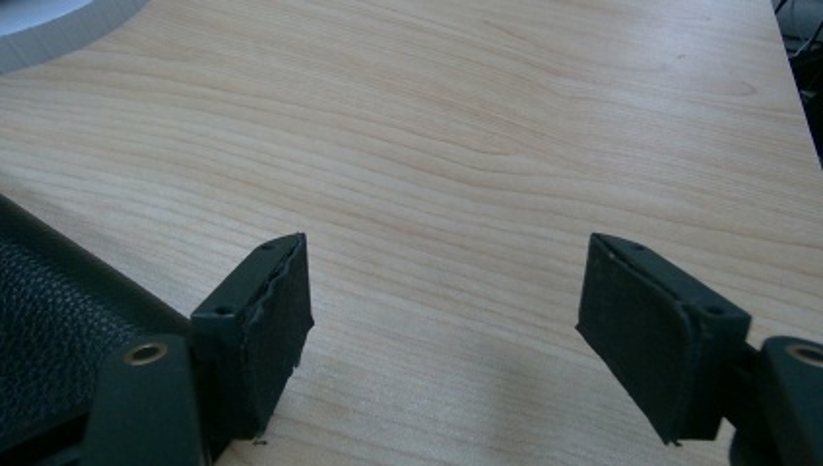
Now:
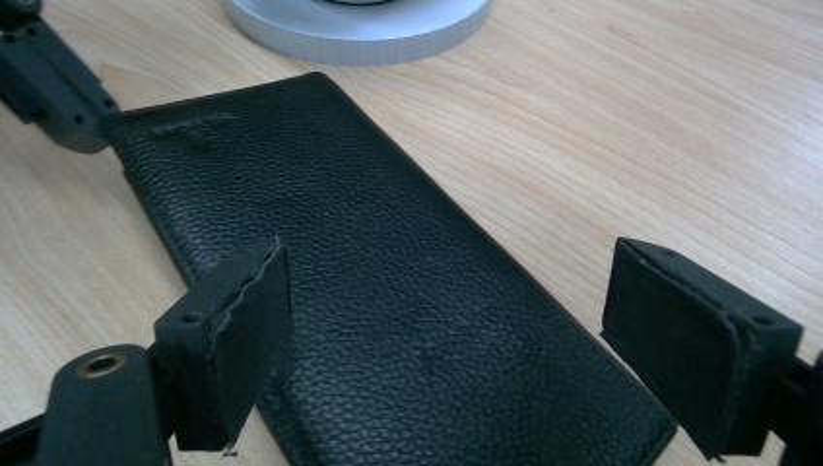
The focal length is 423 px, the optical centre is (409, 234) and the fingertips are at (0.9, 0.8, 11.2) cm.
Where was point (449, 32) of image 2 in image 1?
[85, 16]
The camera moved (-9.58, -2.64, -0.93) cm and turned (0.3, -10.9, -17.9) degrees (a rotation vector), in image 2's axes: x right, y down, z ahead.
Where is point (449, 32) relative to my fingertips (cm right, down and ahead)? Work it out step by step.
Match in image 1: (85, 16)
Lens distortion: small
Without the rotation = (85, 16) rotated by (-0.3, 10.9, 17.9) degrees = (267, -28)
Disparity in x = 267 - 449 = -182 px
Pixels from centre = 267 - 409 = -142 px
Depth = (focal length * move right - pixels from centre * move ahead) / disparity = (423 * (-9.58) - (-142) * (-0.93)) / (-182) = (-4052.34 - 132.06) / (-182) = -4184.4 / (-182) = 23.0 cm
Right of the camera = (x - centre x) * depth / focal length = (449 - 409) * 23.0 / 423 = 2.2 cm
Down from the camera = (y - centre y) * depth / focal length = (32 - 234) * 23.0 / 423 = -11.0 cm
Offset = (right, down, depth) - fingertips = (2.2, -11.0, 23.0) - (0.9, 0.8, 11.2) = (1.3, -11.8, 11.8) cm
Between the fingers? no
